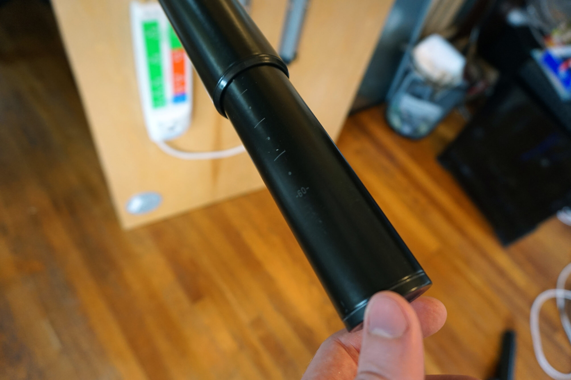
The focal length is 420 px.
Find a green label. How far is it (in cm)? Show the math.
Location: (154, 62)
Endpoints: (151, 21), (158, 106)
Span in the image = sqrt((158 - 151)^2 + (106 - 21)^2) = 85 px
Real span: about 12.0 cm
Distance = focal length * real span / span in the image = 420 * 12.0 / 85 = 59.3 cm
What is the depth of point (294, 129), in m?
0.251
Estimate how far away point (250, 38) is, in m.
0.278
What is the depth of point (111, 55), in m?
0.574
